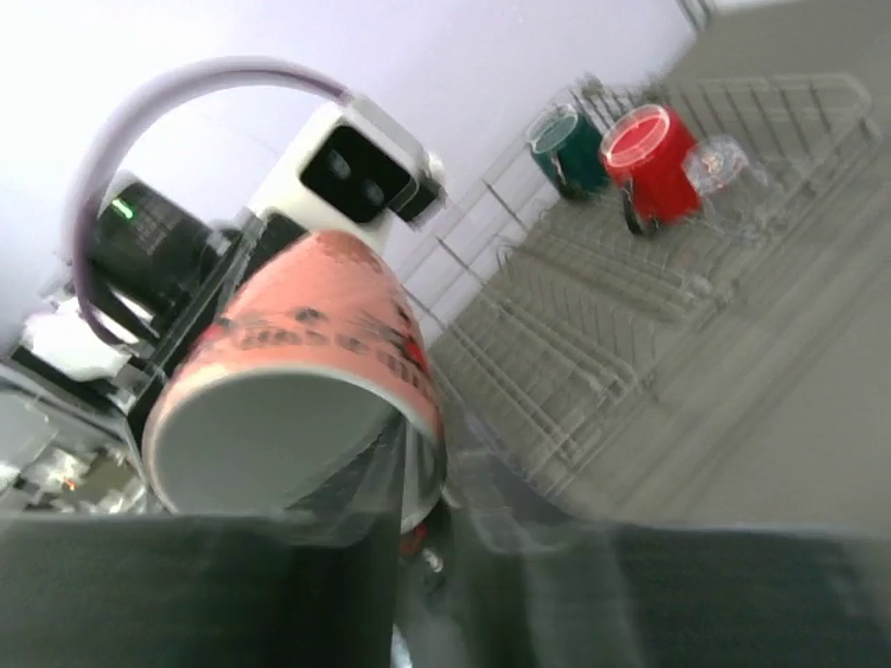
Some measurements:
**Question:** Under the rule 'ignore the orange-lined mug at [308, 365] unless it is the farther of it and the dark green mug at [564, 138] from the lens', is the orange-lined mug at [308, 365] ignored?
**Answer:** yes

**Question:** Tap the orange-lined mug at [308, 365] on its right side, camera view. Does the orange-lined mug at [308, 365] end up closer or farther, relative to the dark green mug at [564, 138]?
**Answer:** farther

